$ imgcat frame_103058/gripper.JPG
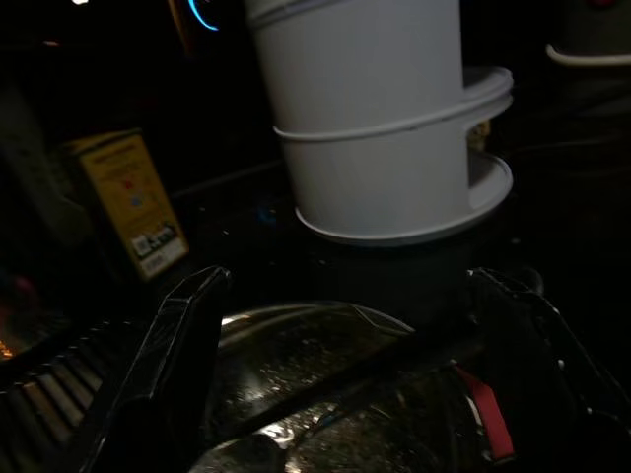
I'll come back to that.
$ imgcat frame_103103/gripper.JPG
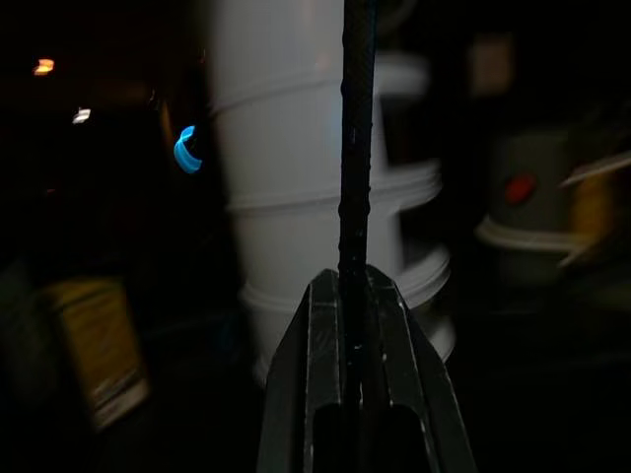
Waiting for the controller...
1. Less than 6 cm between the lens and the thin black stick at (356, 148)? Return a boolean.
false
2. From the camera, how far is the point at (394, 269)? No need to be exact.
about 40 cm
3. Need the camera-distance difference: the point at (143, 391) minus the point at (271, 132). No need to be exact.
about 10 cm
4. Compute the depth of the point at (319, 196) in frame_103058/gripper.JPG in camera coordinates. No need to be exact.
about 39 cm
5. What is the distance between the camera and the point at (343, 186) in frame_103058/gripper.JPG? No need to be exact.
about 37 cm
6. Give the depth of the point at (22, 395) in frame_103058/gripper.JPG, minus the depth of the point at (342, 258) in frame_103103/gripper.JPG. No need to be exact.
18 cm
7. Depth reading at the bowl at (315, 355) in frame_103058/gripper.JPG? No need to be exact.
about 22 cm
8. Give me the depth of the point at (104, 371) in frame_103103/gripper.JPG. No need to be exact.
about 42 cm
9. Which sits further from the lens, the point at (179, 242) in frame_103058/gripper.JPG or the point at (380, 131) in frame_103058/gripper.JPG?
the point at (179, 242) in frame_103058/gripper.JPG
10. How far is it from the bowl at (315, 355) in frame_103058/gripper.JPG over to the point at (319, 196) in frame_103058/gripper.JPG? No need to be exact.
about 20 cm
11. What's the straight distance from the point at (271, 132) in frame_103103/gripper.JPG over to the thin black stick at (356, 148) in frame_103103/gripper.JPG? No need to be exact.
about 30 cm
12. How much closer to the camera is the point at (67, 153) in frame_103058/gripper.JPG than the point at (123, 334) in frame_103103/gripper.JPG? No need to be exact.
9 cm
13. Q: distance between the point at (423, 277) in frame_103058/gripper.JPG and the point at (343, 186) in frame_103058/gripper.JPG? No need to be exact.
about 11 cm
